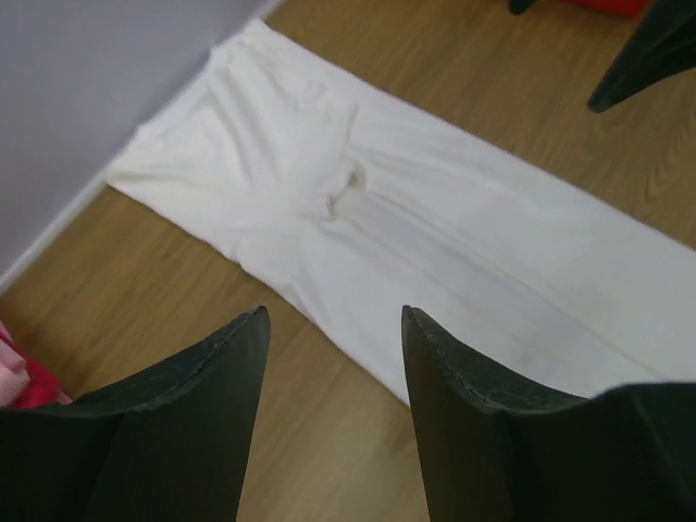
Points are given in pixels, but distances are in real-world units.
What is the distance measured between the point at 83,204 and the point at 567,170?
1.798ft

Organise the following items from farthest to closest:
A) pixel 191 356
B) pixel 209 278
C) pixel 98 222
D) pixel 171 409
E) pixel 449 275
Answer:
pixel 98 222, pixel 209 278, pixel 449 275, pixel 191 356, pixel 171 409

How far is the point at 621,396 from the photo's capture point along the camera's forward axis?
36 millimetres

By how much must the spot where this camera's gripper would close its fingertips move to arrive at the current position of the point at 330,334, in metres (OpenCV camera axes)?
(-0.014, 0.047, 0.252)

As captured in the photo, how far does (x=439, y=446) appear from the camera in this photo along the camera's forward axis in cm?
9.1

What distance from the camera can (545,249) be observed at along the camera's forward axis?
0.397m

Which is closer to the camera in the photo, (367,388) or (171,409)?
(171,409)

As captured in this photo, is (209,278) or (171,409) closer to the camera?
(171,409)

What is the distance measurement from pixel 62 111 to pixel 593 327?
57.1 centimetres

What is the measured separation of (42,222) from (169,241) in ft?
0.555

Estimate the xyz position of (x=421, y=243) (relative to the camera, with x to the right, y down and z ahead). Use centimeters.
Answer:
(6.9, -2.4, 41.8)

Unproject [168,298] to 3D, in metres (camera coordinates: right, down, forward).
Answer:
(-0.193, 0.033, 0.446)

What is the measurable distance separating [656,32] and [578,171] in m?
0.266

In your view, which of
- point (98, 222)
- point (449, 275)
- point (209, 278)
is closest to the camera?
point (449, 275)

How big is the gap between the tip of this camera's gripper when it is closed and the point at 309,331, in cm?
26.5

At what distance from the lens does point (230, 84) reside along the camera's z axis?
1.750ft

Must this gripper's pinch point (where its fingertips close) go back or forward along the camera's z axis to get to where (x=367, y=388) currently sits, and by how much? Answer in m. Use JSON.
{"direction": "forward", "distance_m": 0.231}

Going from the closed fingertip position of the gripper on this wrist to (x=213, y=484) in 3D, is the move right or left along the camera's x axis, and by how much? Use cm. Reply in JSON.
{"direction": "left", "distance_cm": 2.4}

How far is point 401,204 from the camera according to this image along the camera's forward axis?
43.6 centimetres

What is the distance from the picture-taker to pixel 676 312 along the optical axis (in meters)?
0.359

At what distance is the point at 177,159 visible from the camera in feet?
1.648

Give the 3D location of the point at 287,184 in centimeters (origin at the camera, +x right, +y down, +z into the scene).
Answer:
(-6.9, -9.1, 46.6)

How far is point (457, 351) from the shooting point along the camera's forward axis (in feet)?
0.323

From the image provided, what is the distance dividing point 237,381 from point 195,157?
0.448 metres

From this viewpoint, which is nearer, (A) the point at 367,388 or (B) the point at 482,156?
(A) the point at 367,388

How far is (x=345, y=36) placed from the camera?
1.749 feet

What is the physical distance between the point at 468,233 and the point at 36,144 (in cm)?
46.2
